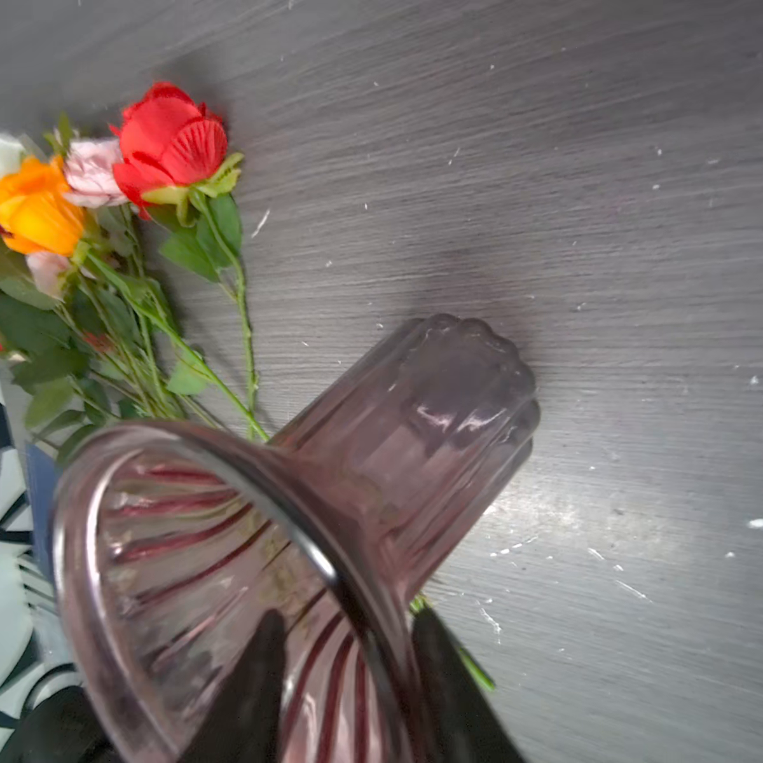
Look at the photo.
[request] What's the approach distance from the fingertips to the orange bloom, in mm? A rough figure will do.
[reply] roughly 269 mm
[request] Left or right: which way must the jaws travel to line up with the red rose @ [172, 136]?
[reply] left
[request] how far is the red rose @ [172, 136] off the gripper line vertically in the hand cam
In mm, please. A rough figure will do.
[reply] 98 mm up
[request] gripper pushed 130 mm where it points... still short of the red rose @ [172, 136]? Write 1 for yes and 0 for no.
[reply] 1
